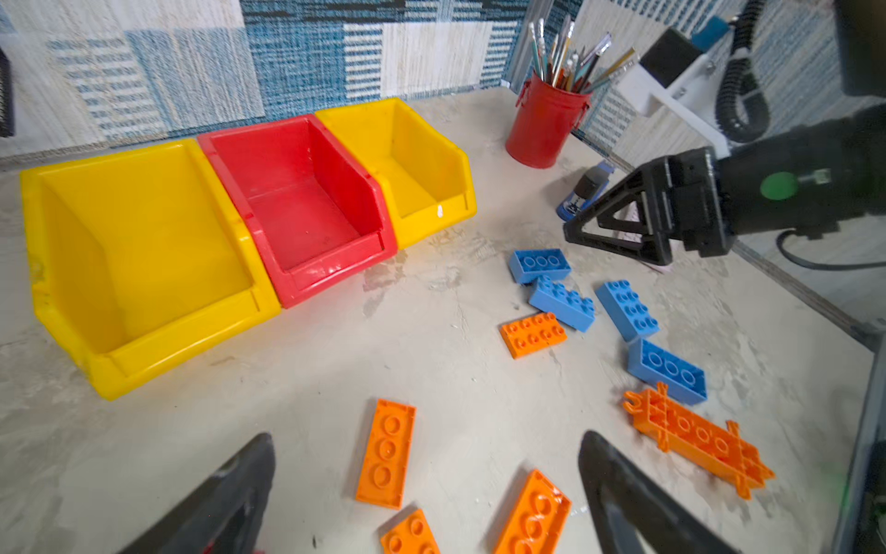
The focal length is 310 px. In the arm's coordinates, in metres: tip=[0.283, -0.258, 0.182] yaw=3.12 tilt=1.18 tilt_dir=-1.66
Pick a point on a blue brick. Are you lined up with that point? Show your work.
Blue brick: at (653, 364)
Going straight down, the gripper lands at: (384, 506)
Gap right in the image ≈ 0.254 m
Gap up in the image ≈ 0.107 m
Image right, in the arm's axes = (cos(yaw), sin(yaw)) = (cos(3.12), sin(3.12)) = (-1.000, 0.022)
Image up, in the arm's axes = (-sin(yaw), cos(yaw)) = (-0.022, -1.000)
Move = gap right · image right + gap up · image up = 0.254 · (-1.000, 0.022) + 0.107 · (-0.022, -1.000) = (-0.256, -0.101) m
Target = tip + move = (0.283, -0.258) + (-0.256, -0.101) = (0.027, -0.359) m
Length of the move = √((-0.256)² + (-0.101)²) = 0.275 m
Lined up (within 0.02 m)? 0.275 ≥ 0.02, so no
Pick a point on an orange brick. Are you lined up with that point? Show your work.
Orange brick: at (533, 333)
Going straight down, the gripper lands at: (384, 506)
Gap right in the image ≈ 0.139 m
Gap up in the image ≈ 0.134 m
Image right, in the arm's axes = (cos(yaw), sin(yaw)) = (cos(3.12), sin(3.12)) = (-1.000, 0.022)
Image up, in the arm's axes = (-sin(yaw), cos(yaw)) = (-0.022, -1.000)
Move = gap right · image right + gap up · image up = 0.139 · (-1.000, 0.022) + 0.134 · (-0.022, -1.000) = (-0.142, -0.131) m
Target = tip + move = (0.283, -0.258) + (-0.142, -0.131) = (0.141, -0.389) m
Length of the move = √((-0.142)² + (-0.131)²) = 0.193 m
Lined up (within 0.02 m)? 0.193 ≥ 0.02, so no
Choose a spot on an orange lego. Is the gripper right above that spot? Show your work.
Orange lego: at (715, 447)
Going straight down, the gripper lands at: (384, 506)
Gap right in the image ≈ 0.276 m
Gap up in the image ≈ 0.040 m
Image right, in the arm's axes = (cos(yaw), sin(yaw)) = (cos(3.12), sin(3.12)) = (-1.000, 0.022)
Image up, in the arm's axes = (-sin(yaw), cos(yaw)) = (-0.022, -1.000)
Move = gap right · image right + gap up · image up = 0.276 · (-1.000, 0.022) + 0.040 · (-0.022, -1.000) = (-0.277, -0.034) m
Target = tip + move = (0.283, -0.258) + (-0.277, -0.034) = (0.006, -0.292) m
Length of the move = √((-0.277)² + (-0.034)²) = 0.279 m
Lined up (within 0.02 m)? 0.279 ≥ 0.02, so no
